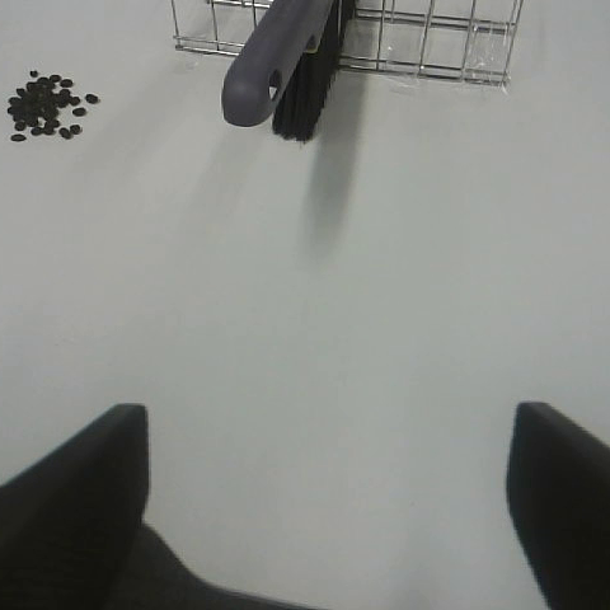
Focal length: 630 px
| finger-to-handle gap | 12.5in |
